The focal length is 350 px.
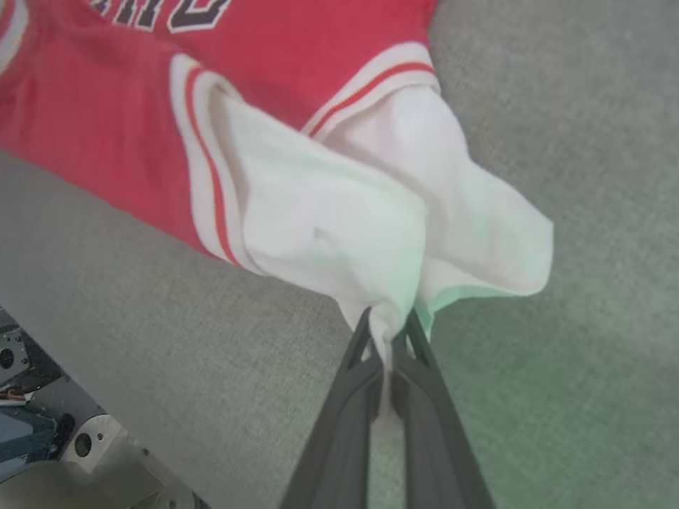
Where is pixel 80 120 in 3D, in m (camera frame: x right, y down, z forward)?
(-0.112, -0.058, 0.164)

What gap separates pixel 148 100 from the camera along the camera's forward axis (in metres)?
0.15

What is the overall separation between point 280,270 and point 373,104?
6.4 centimetres

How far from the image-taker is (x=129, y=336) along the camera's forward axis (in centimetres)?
16.5

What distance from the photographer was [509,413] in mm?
115

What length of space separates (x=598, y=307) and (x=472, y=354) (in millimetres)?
45

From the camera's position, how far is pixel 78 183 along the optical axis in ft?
0.56

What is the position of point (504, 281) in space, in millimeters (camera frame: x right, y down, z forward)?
(51, 9, 104)

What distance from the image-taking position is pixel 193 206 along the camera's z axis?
0.442 ft

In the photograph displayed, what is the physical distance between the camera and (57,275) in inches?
7.06

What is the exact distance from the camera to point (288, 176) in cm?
12.0

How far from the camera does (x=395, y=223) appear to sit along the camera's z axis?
0.343 feet

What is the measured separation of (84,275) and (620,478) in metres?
0.23

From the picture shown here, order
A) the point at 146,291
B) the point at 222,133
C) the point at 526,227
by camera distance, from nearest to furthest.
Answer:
the point at 526,227, the point at 222,133, the point at 146,291

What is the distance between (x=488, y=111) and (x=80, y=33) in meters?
0.18

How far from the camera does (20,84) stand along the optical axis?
0.18m

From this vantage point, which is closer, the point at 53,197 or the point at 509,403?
the point at 509,403

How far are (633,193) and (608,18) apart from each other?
66mm

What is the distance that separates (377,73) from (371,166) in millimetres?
31

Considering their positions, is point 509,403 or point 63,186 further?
point 63,186

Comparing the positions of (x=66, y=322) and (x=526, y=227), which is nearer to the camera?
(x=526, y=227)

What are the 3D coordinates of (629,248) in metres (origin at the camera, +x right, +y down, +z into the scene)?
(0.097, -0.002, 0.108)

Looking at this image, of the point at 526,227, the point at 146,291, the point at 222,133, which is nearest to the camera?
the point at 526,227
